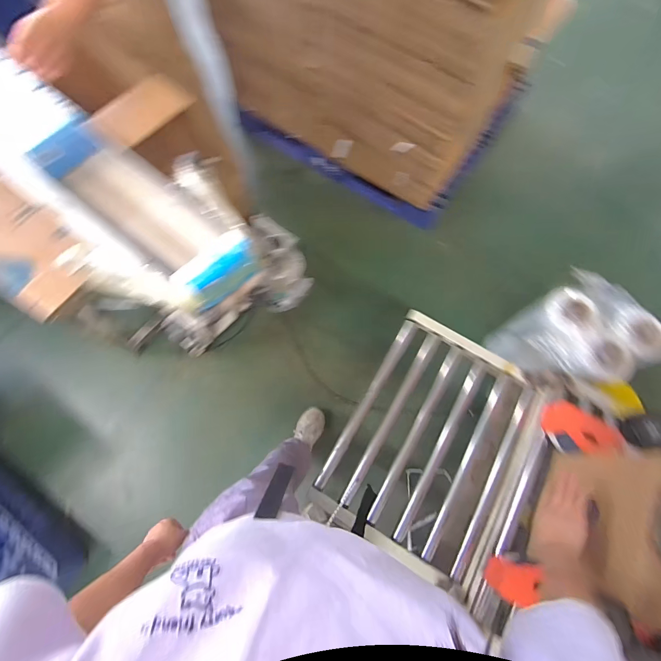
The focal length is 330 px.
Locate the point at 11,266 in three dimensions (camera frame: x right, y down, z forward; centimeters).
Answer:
(-100.4, -20.2, 104.6)

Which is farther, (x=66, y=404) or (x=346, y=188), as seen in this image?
(x=346, y=188)

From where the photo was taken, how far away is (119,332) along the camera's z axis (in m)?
1.31

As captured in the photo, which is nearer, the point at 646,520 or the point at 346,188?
the point at 646,520

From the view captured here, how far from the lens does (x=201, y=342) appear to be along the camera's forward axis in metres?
1.34

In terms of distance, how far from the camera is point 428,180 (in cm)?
141.9

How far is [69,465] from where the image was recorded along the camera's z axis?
1247 mm

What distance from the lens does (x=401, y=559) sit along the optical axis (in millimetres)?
757

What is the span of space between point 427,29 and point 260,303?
1.08 meters

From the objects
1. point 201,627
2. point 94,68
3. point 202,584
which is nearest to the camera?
point 201,627

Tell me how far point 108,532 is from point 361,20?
1.97 metres

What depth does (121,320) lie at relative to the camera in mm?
1304

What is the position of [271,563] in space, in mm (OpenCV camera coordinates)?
(-47, 187, 267)

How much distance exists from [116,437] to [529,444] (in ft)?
4.76

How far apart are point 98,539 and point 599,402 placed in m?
1.67

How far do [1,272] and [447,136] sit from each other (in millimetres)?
1577

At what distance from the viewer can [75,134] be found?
686 millimetres

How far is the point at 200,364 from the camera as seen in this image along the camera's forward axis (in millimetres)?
1413

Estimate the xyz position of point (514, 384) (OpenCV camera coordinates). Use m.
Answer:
(0.531, 0.155, 0.960)

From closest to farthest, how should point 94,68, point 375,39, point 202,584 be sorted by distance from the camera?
point 202,584
point 94,68
point 375,39

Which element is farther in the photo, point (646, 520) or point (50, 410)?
point (50, 410)

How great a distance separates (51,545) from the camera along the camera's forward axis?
1.11m

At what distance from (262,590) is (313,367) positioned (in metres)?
1.20
